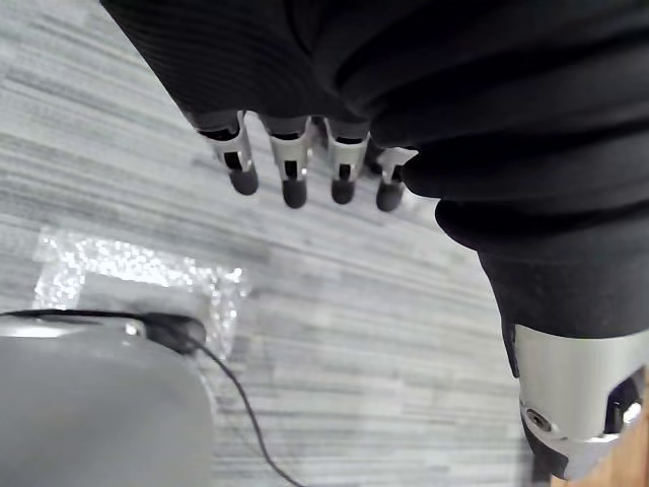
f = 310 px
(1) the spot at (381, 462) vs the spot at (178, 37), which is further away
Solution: the spot at (381, 462)
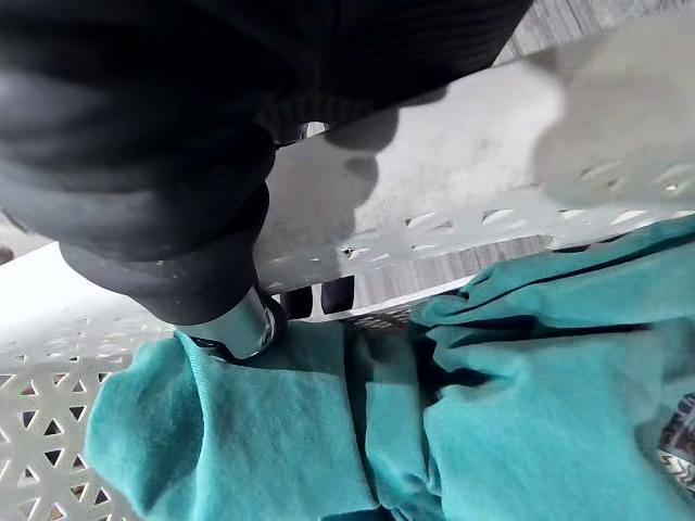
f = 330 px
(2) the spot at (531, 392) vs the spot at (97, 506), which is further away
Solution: the spot at (97, 506)
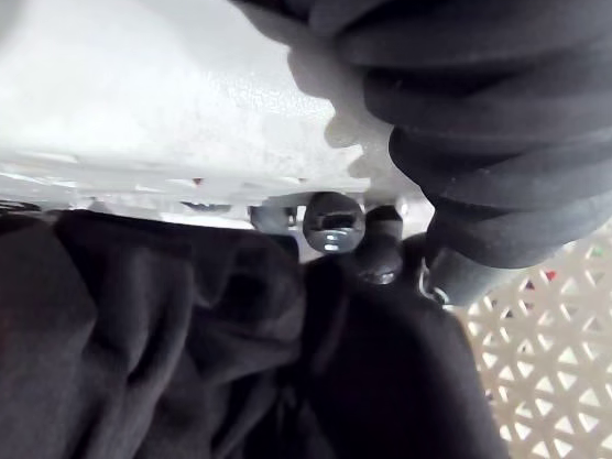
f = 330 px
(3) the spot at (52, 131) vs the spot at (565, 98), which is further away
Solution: the spot at (52, 131)
